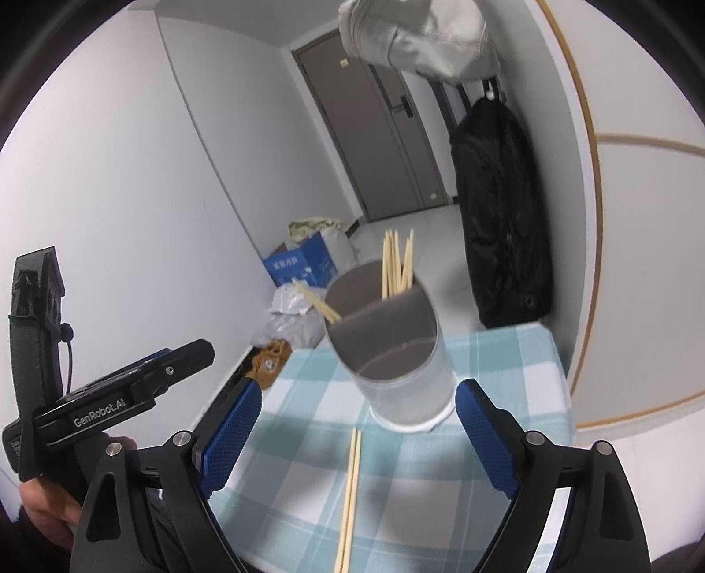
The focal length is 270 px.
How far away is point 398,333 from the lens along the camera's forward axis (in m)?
0.294

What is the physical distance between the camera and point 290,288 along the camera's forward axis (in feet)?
4.687

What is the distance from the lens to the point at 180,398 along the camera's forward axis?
923 millimetres

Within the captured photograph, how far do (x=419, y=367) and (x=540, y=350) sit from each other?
19.9 centimetres

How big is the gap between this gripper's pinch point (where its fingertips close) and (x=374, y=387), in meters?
0.123

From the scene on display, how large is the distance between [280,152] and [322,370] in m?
1.803

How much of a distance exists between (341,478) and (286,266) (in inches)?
51.22

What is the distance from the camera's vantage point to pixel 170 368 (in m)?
0.123

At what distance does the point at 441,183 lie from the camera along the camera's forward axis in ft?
7.288

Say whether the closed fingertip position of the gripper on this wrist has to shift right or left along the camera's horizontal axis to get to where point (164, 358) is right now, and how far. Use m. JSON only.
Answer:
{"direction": "left", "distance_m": 0.112}

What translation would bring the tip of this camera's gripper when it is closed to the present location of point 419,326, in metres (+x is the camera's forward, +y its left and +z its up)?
(0.163, -0.063, 0.014)

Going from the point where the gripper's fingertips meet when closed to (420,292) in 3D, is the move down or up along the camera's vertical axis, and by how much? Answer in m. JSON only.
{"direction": "up", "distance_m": 0.050}

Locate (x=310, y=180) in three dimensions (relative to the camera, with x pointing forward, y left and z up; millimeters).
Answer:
(2016, 410, 1012)

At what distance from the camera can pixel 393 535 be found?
19.4 centimetres

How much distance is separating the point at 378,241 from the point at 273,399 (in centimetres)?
186.0

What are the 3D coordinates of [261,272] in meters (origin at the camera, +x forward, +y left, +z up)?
(1.460, 0.565, 0.189)

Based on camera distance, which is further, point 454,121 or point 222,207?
point 222,207

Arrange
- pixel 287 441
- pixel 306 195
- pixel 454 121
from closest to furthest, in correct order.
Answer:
1. pixel 287 441
2. pixel 454 121
3. pixel 306 195

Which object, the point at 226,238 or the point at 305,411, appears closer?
the point at 305,411

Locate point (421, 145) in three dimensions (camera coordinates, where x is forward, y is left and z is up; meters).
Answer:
(2.057, -0.523, 1.404)

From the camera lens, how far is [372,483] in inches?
10.01

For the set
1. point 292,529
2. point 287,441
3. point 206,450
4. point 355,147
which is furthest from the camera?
point 355,147

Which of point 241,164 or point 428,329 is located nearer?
point 428,329

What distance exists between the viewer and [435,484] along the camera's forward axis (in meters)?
0.228

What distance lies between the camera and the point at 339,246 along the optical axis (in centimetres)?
164.2

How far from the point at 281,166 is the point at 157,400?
1.644 meters

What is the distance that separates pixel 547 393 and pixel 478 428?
24.7cm
